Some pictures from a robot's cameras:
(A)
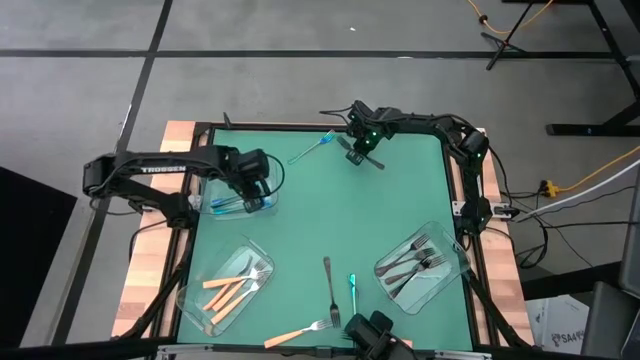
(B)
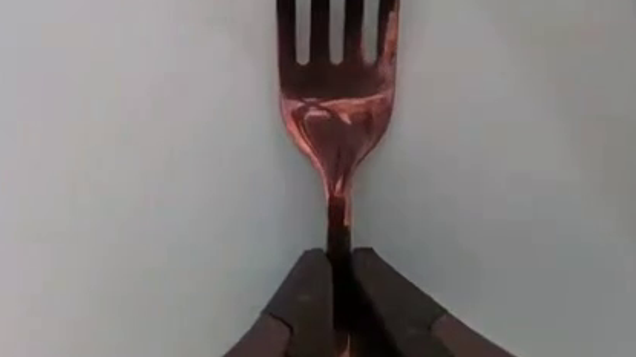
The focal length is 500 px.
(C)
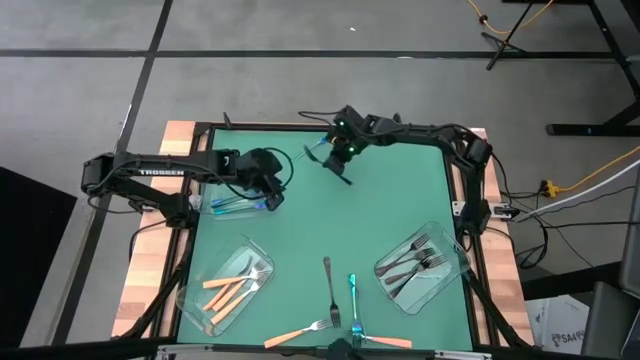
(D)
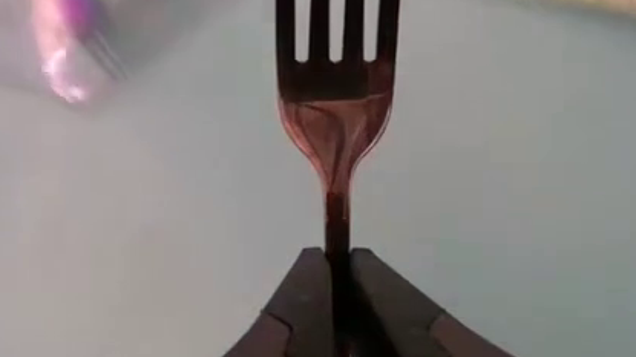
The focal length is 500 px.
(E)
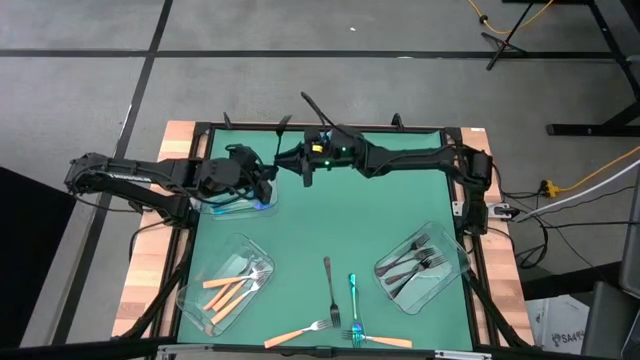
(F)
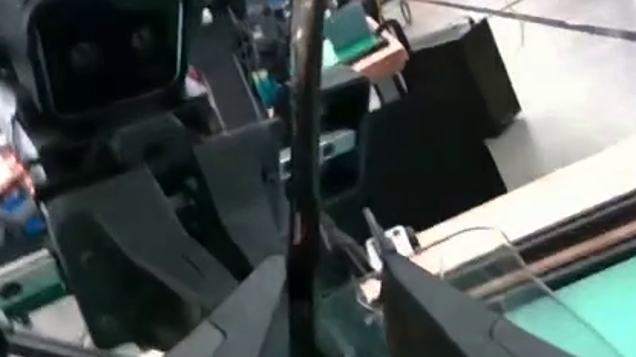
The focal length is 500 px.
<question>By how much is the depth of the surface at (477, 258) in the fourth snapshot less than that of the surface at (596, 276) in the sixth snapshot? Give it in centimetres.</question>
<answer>27 cm</answer>
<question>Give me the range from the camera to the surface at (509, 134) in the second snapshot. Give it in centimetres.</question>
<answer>11 cm</answer>
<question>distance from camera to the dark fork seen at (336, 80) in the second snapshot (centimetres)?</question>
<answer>10 cm</answer>
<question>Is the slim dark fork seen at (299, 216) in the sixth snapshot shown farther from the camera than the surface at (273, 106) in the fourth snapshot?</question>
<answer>no</answer>
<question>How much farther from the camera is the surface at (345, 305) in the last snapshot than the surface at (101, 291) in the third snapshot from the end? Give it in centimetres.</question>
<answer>24 cm</answer>
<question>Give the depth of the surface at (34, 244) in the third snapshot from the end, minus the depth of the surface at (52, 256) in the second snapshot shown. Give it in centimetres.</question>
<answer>15 cm</answer>
